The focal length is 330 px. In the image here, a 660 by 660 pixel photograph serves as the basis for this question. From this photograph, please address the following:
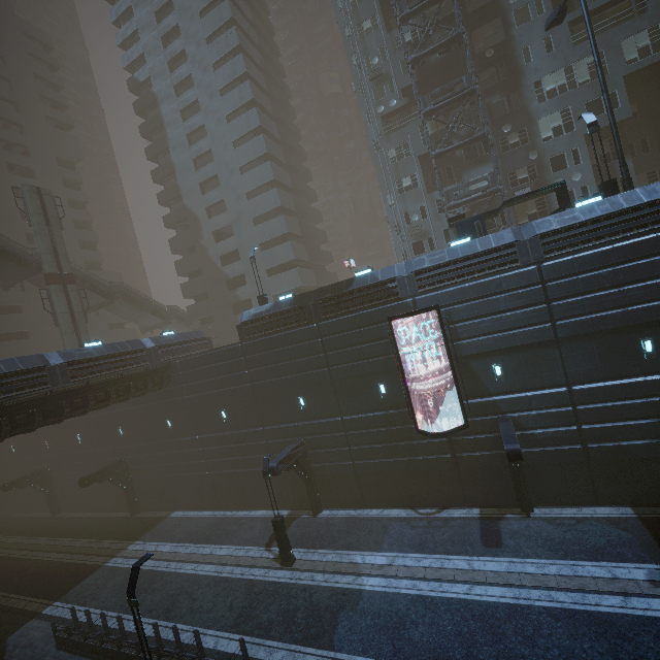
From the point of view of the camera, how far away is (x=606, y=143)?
26344mm

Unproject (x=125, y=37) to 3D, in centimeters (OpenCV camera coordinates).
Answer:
(-2588, -3696, 4172)

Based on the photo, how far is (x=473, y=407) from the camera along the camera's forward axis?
1734 cm

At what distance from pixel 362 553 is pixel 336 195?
198 feet

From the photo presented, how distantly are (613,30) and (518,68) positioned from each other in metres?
6.17

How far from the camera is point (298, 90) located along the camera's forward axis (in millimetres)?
64562

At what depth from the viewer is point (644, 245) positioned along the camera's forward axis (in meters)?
14.0

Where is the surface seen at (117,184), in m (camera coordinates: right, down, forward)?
(-51.06, -34.99, 79.12)

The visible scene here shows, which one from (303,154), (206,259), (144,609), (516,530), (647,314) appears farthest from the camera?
(303,154)

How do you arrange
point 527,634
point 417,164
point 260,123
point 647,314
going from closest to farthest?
point 527,634 → point 647,314 → point 417,164 → point 260,123

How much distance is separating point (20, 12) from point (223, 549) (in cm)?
10718

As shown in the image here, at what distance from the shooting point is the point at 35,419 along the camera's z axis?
17328mm

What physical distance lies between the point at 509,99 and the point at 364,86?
14.7 m

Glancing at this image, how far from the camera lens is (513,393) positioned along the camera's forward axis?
16828 mm

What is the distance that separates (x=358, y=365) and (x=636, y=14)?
32.3 meters

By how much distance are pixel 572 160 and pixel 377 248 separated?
39.8m

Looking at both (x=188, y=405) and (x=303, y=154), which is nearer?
(x=188, y=405)

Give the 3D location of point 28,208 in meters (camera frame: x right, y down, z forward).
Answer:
(-26.31, -10.57, 28.78)

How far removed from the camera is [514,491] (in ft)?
56.6

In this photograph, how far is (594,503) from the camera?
52.3 ft

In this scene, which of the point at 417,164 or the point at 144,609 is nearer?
the point at 144,609

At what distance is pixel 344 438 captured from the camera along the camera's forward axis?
20.5 metres
